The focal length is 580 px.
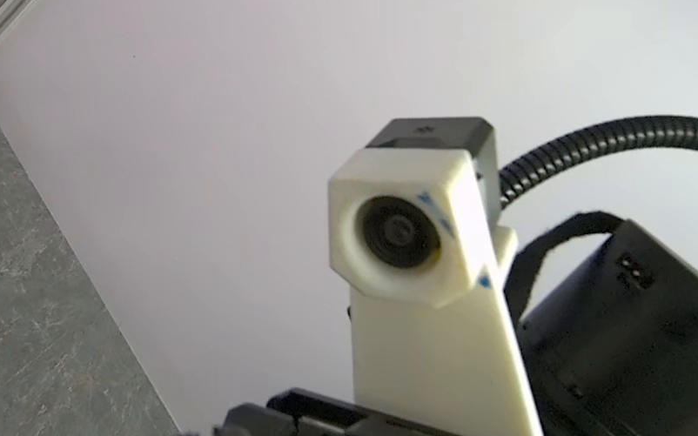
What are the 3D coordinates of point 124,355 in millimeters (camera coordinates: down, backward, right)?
(152, -669, -261)

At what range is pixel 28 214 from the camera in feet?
2.12

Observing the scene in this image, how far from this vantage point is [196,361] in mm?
736

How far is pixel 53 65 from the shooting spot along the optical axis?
720 millimetres

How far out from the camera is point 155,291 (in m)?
0.73

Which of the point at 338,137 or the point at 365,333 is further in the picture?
the point at 338,137

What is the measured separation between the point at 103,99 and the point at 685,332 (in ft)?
2.23

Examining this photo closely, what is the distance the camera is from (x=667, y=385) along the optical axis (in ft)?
0.71

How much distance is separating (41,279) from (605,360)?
0.57 meters

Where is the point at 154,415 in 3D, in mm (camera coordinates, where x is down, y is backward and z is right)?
(209, -661, -221)

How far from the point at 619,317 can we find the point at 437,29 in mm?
532

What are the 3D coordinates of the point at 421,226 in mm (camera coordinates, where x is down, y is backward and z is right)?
(1, -151, 16)

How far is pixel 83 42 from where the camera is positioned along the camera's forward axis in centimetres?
71.7

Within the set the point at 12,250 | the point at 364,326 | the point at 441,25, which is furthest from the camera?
the point at 441,25

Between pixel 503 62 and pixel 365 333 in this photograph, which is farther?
pixel 503 62

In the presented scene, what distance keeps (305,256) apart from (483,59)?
0.952ft

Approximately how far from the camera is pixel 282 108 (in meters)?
0.72

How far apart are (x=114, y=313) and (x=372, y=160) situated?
67.0 cm

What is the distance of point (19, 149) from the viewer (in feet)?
2.38

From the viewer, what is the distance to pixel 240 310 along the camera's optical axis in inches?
28.79

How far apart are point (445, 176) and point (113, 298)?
683 millimetres

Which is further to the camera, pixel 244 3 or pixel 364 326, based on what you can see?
pixel 244 3

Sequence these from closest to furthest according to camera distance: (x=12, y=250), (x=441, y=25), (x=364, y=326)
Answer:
(x=364, y=326)
(x=12, y=250)
(x=441, y=25)
